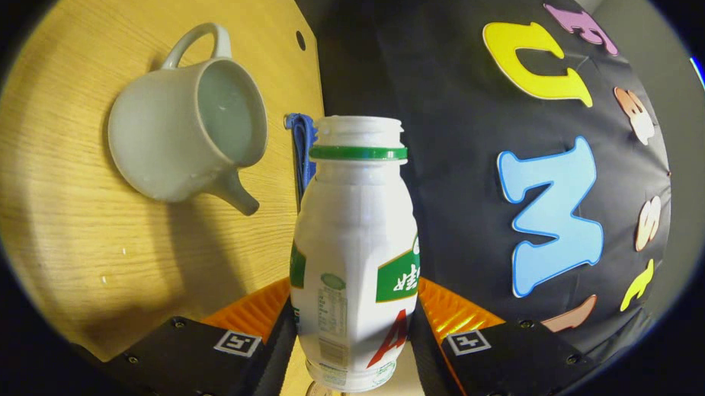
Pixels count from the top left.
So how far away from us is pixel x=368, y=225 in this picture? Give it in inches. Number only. 3.1
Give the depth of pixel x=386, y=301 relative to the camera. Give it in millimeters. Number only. 81
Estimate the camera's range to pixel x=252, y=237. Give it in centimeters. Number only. 24.6
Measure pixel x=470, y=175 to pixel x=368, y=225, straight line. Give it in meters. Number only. 0.429
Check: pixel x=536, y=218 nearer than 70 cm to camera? Yes.
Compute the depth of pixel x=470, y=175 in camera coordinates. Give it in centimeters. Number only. 43.7
